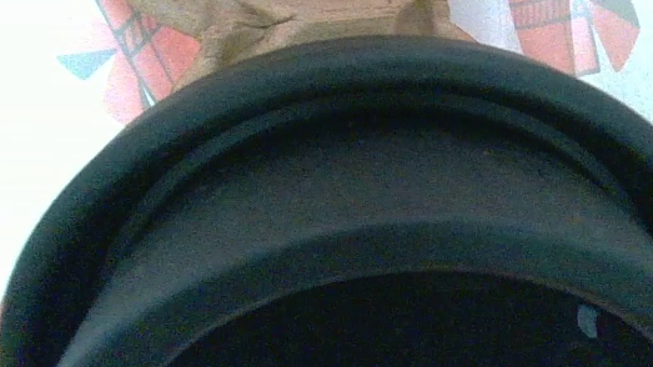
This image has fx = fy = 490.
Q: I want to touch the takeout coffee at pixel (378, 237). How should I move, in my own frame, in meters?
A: Left: 0.002 meters / up: 0.032 meters / back: 0.018 meters
